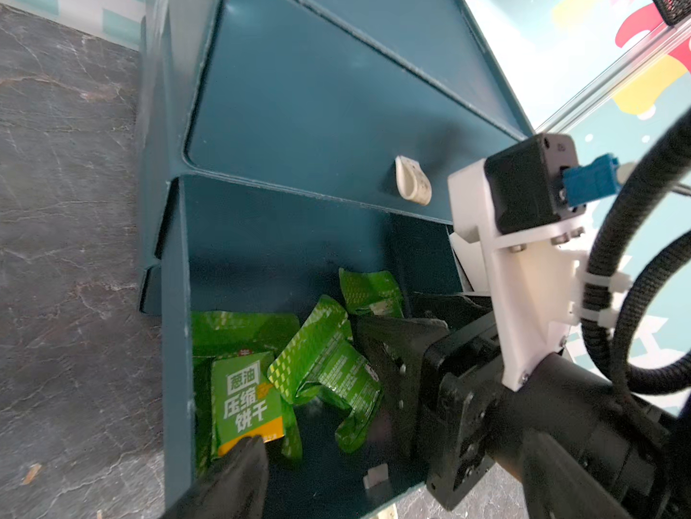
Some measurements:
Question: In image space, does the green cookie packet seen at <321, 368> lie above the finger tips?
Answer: yes

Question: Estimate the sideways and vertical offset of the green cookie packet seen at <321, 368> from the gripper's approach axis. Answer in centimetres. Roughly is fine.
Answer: left by 4, then down by 4

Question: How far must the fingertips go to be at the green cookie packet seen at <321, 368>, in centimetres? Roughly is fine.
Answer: 10

